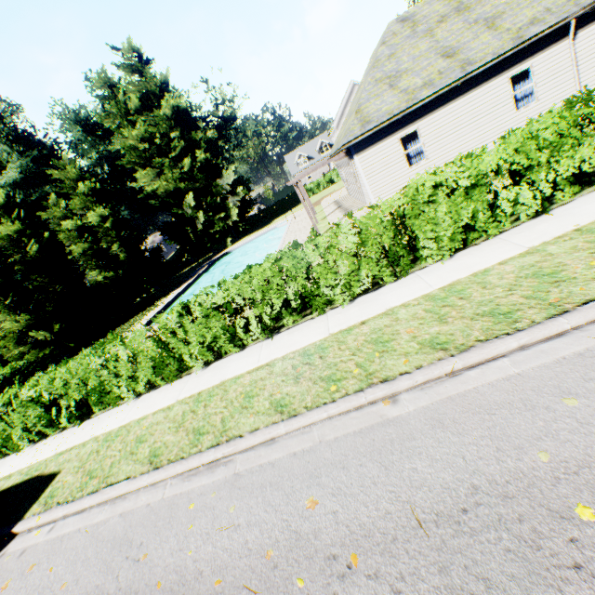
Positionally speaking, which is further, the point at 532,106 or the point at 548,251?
the point at 532,106

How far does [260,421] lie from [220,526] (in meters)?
1.48

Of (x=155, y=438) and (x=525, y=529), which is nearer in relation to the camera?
(x=525, y=529)

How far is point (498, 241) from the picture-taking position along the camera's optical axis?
616cm

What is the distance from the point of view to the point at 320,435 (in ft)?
13.6

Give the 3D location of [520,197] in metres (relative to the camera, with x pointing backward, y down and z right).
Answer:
(-6.14, -2.06, 4.60)

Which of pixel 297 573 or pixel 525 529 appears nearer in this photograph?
pixel 525 529

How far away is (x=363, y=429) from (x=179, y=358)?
5.93m

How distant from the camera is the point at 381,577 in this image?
8.19ft

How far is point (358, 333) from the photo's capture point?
5727 mm

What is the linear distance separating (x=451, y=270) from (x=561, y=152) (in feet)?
10.1

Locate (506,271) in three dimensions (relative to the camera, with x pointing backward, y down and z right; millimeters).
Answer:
(-5125, -440, 3596)

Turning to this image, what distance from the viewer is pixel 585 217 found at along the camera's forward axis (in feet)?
17.7

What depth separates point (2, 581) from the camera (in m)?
4.75

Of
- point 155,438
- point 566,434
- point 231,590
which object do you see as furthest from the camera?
point 155,438

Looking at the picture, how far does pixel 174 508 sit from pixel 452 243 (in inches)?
274

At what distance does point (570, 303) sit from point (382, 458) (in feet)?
10.4

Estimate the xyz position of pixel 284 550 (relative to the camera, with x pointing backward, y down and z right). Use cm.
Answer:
(-306, 260, -13)

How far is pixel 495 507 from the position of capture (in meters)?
2.53

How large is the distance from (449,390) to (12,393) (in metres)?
11.4

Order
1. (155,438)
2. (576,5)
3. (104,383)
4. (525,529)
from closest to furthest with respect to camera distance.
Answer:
(525,529), (155,438), (104,383), (576,5)

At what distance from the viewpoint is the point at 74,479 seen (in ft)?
20.3

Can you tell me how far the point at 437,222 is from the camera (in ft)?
21.0
